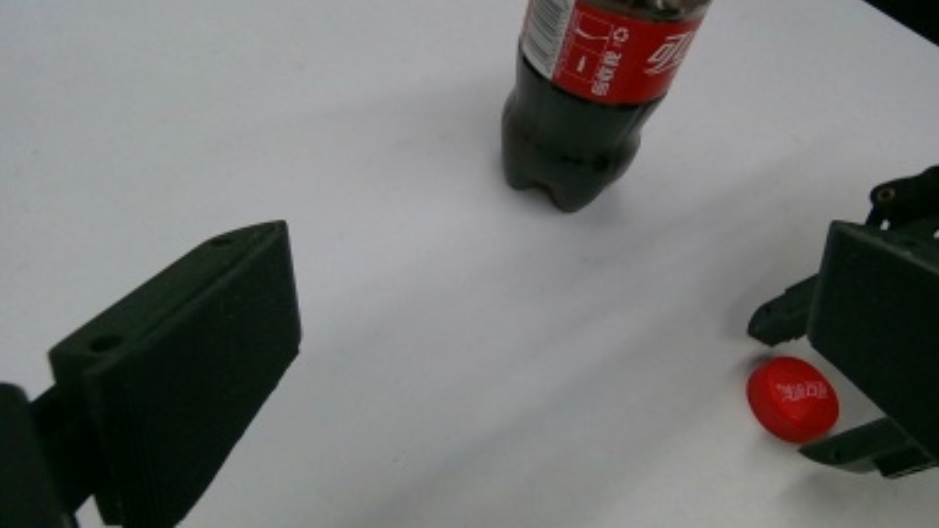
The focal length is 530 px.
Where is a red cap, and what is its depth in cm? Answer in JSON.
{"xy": [793, 402], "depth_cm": 18.9}
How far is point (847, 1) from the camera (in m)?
0.460
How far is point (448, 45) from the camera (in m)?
0.297
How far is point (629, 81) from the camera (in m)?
0.182
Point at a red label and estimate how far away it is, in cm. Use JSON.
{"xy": [607, 55], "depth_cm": 17.4}
